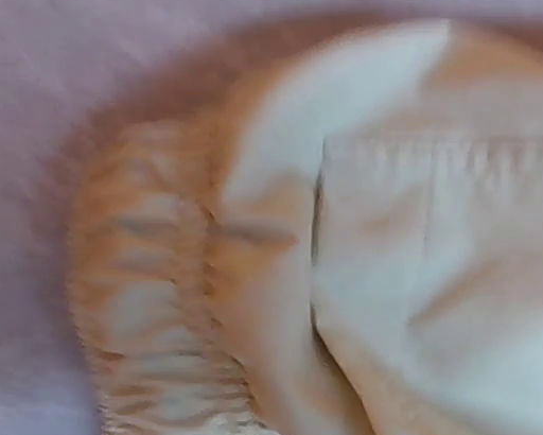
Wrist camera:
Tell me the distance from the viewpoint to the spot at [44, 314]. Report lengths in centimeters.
20.0 cm.
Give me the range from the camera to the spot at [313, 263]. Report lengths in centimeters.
19.1 cm.
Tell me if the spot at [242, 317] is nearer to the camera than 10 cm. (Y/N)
N.
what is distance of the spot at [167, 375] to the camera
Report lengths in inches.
7.8 in.
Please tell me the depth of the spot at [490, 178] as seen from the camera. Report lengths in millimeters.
195 mm.
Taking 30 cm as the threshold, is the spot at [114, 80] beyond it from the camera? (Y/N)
N.
